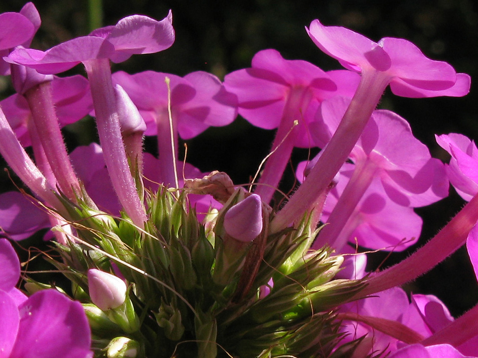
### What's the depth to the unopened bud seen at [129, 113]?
approx. 11.7 cm

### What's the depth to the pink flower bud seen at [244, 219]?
approx. 9.7 cm

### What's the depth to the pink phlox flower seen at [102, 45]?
approx. 9.9 cm

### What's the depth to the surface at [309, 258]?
approx. 11.3 cm

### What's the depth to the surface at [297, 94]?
approx. 12.8 cm

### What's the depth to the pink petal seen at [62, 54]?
approx. 9.8 cm

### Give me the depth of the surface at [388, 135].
approx. 11.9 cm

